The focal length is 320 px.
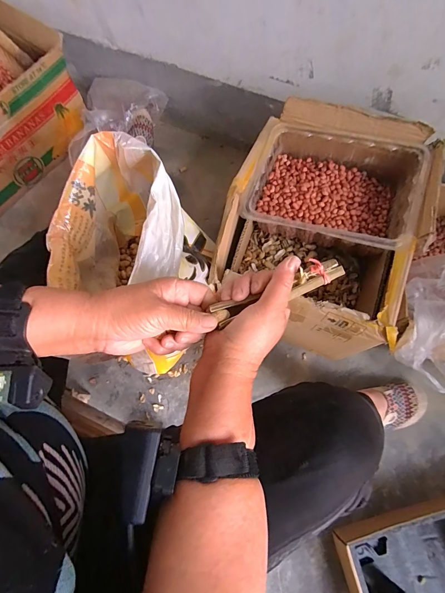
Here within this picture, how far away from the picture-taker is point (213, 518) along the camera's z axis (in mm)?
230

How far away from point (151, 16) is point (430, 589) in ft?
4.569

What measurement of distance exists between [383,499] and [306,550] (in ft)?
0.647

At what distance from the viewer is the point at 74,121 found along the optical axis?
0.929 m

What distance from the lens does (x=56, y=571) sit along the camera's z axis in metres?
0.196

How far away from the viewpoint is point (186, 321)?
0.984ft

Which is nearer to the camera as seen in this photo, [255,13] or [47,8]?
[255,13]

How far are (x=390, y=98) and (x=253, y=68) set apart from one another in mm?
320

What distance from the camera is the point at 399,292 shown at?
0.554 metres

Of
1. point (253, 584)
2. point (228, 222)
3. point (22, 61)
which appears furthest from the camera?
point (22, 61)

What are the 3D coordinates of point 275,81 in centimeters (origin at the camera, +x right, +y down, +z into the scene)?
(12.6, -51.4, 75.6)

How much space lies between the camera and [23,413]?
1.003 feet

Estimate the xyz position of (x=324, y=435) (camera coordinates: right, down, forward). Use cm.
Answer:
(9.4, 12.8, 29.2)

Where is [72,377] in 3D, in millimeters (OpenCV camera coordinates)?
(-360, 194, 759)

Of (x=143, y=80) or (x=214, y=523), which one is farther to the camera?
(x=143, y=80)

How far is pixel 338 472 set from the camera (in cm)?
28.0

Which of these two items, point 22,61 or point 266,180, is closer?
point 266,180

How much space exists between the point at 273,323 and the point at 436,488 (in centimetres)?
71.1

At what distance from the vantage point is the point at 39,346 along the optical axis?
280mm

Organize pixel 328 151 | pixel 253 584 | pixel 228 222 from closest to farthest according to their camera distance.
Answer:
1. pixel 253 584
2. pixel 228 222
3. pixel 328 151

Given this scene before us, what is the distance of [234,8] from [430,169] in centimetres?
51.2

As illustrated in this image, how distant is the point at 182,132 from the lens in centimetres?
101.4

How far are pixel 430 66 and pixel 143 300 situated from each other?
73.4 cm
